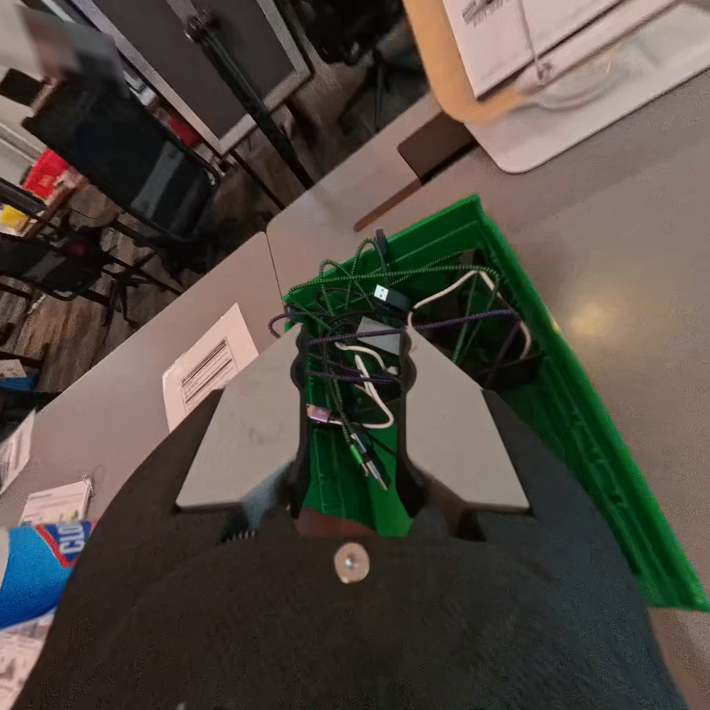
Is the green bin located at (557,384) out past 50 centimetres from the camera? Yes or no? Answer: No.
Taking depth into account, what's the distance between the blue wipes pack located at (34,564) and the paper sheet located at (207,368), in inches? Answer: It comes to 12.0 inches.
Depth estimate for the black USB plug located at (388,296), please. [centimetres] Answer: It's roughly 27.2 centimetres from the lens.
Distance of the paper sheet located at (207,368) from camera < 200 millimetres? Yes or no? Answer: No.
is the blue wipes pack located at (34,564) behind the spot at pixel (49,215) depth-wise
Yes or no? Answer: No.
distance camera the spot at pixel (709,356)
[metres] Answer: 0.223 metres from the camera.
